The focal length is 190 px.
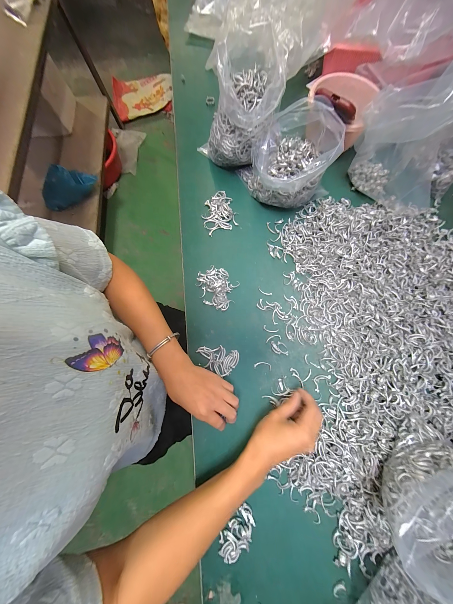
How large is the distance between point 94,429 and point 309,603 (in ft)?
1.30

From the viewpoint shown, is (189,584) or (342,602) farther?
(189,584)

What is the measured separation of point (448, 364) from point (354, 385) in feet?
0.56

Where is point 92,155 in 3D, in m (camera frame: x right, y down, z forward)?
(-0.761, -0.829, 1.082)

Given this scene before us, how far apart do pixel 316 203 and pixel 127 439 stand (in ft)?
1.73

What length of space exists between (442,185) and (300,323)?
43.9 cm

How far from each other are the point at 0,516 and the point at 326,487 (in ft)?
1.23

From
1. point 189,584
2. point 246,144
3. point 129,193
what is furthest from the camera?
point 129,193

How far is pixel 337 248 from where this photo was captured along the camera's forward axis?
15.25 inches

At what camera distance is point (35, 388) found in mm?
154

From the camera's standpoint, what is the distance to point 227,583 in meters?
0.27

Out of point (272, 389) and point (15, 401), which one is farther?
point (272, 389)

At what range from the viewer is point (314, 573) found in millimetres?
276

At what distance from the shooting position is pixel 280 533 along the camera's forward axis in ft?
0.94

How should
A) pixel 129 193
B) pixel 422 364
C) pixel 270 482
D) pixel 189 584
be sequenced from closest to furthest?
1. pixel 270 482
2. pixel 422 364
3. pixel 189 584
4. pixel 129 193

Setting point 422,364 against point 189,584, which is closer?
point 422,364

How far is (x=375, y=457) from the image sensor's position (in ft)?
0.98

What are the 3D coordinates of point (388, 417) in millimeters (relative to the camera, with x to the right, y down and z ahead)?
(267, 191, 315)

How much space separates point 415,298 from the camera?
1.186 feet

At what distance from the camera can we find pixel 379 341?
1.128ft

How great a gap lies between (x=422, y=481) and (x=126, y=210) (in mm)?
1626

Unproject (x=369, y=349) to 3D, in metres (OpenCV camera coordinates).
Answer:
(0.255, 0.086, 0.342)

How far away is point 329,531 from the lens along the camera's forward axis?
0.941 feet
